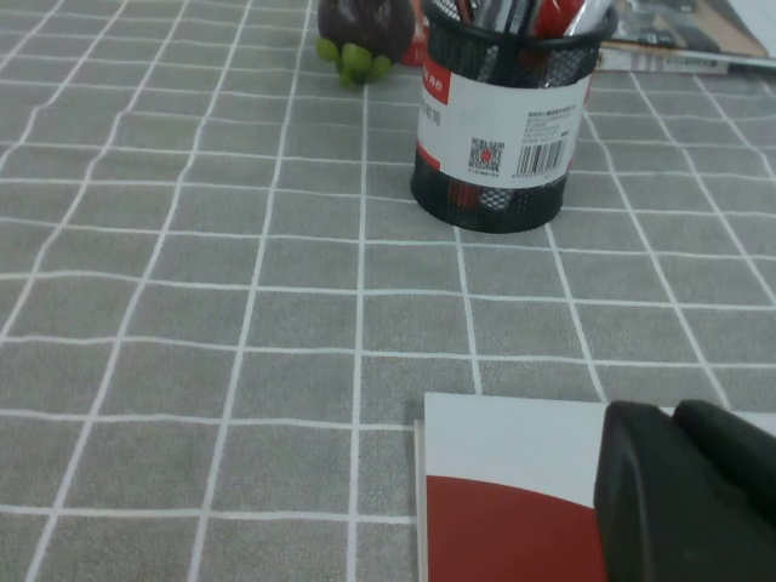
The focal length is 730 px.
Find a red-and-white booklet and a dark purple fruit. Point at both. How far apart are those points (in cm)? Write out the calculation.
Red-and-white booklet: at (509, 486), depth ~ 25.2 cm
Dark purple fruit: at (365, 24), depth ~ 47.2 cm
Gap in the image plane ~ 24.6 cm
Depth gap = 47.2 - 25.2 = 22.0 cm
Straight-line distance = sqrt(gap in the image plane**2 + depth gap**2) = sqrt(24.6**2 + 22.0**2) = 33.0 cm
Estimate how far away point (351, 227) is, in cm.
37.1
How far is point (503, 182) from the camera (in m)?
0.36
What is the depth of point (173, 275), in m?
0.34
